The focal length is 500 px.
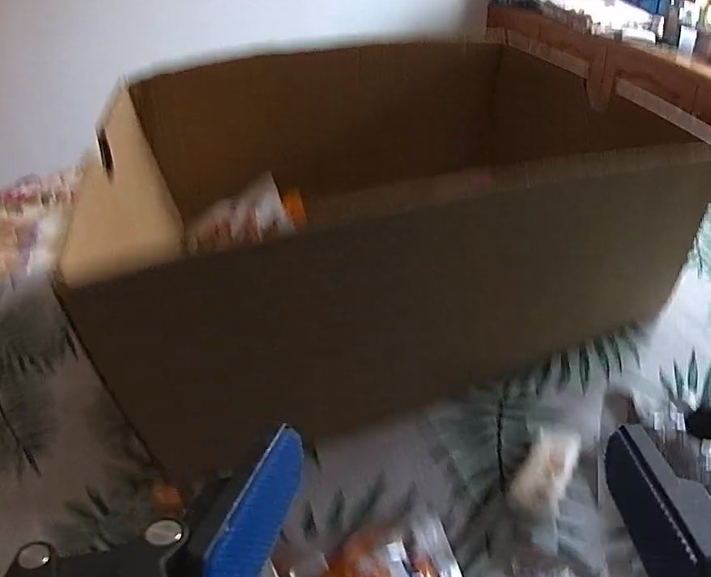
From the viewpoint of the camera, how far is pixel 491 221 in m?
0.17

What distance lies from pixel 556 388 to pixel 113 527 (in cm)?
23.2

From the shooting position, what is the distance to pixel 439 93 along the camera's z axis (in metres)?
0.38

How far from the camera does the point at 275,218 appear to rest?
305 mm

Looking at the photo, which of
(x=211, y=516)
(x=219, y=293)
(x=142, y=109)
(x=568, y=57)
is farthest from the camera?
(x=568, y=57)

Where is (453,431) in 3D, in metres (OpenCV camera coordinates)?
(0.045, 0.068, 0.226)

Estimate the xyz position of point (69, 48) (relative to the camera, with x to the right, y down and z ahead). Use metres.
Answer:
(-1.138, -0.887, 1.507)

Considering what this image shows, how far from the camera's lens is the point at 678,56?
119.4 centimetres

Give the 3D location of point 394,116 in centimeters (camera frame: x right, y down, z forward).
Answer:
(2.8, -13.7, 38.1)

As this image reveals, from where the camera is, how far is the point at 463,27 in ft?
6.50

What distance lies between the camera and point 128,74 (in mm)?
1671

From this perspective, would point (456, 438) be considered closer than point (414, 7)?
Yes

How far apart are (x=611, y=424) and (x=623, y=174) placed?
126 millimetres

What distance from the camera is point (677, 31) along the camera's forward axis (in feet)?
4.23

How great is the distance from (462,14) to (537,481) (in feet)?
7.27

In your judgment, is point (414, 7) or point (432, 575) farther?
point (414, 7)

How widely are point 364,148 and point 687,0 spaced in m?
1.80

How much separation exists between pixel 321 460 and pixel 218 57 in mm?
268

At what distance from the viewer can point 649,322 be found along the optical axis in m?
0.27

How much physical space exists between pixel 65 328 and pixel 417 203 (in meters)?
0.26

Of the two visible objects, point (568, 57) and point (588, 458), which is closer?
point (588, 458)

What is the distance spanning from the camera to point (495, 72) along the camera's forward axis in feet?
1.25

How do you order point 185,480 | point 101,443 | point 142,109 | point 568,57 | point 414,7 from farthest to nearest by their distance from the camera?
point 414,7 → point 568,57 → point 142,109 → point 101,443 → point 185,480
